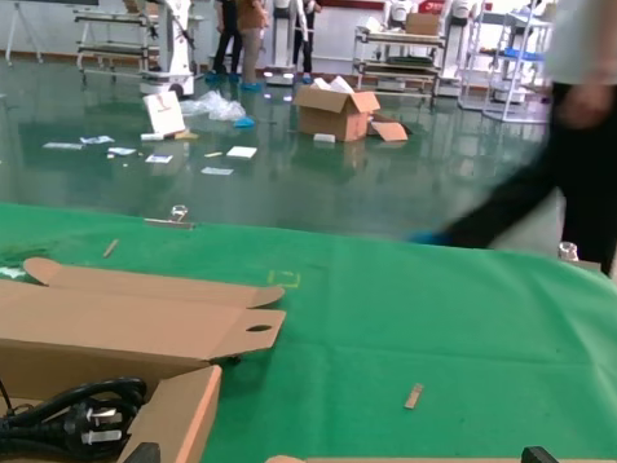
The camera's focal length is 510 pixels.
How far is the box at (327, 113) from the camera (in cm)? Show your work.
Physical span: about 56.9 cm
Endpoints: (299, 111), (367, 117)
Apparent span = sqrt((367 - 299)^2 + (117 - 111)^2) = 68 px
Distance from the camera = focal length * physical span / apparent span = 510 * 56.9 / 68 = 426.8 cm
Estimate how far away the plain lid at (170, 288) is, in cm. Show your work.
Physical span: about 29.0 cm
Endpoints: (25, 270), (275, 301)
Apparent span = sqrt((275 - 25)^2 + (301 - 270)^2) = 252 px
Distance from the camera = focal length * physical span / apparent span = 510 * 29.0 / 252 = 58.7 cm
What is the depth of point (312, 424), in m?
0.409
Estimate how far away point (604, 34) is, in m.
1.202
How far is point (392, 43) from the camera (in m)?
5.214
